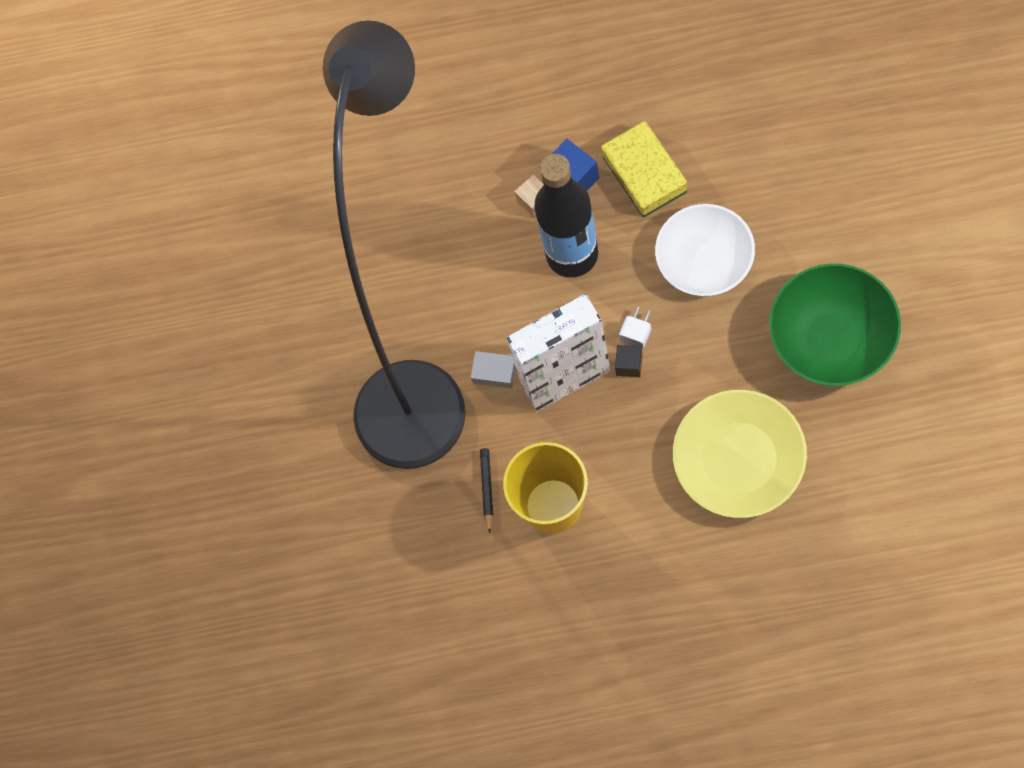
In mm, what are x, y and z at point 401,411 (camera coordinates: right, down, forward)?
(-122, 30, 2050)

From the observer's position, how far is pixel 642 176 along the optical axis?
2094 millimetres

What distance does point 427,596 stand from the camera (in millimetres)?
2000

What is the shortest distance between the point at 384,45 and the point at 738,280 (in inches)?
20.39

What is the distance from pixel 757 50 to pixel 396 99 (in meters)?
0.557

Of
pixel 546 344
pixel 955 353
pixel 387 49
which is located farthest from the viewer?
pixel 955 353

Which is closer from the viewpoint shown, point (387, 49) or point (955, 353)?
point (387, 49)

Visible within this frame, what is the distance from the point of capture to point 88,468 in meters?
2.087

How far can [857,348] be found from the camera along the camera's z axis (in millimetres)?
2031

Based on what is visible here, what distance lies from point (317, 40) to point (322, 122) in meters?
0.110

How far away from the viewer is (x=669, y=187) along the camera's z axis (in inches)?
82.13

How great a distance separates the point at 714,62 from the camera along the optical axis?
7.093ft

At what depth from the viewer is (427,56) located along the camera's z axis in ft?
7.233

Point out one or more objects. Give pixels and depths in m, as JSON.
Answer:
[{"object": "cup", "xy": [546, 486], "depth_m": 2.020}, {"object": "box", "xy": [560, 352], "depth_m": 1.922}]

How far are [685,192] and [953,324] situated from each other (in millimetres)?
334

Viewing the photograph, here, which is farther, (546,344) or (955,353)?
(955,353)

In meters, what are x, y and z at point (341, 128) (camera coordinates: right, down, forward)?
(-0.153, -0.229, 1.663)

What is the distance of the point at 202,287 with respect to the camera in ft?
7.028
